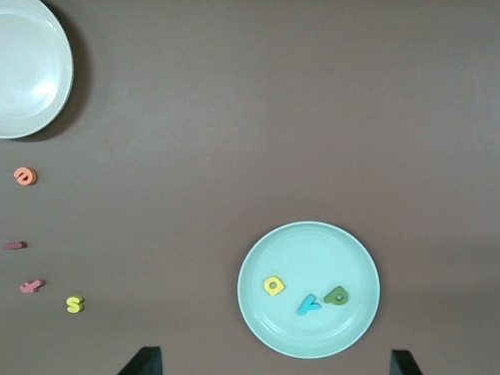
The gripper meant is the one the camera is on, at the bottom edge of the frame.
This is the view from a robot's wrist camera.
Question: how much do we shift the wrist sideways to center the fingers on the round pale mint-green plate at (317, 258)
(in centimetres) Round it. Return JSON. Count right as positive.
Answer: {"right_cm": 3}

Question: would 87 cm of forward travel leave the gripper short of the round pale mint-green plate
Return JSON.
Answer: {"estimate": false}

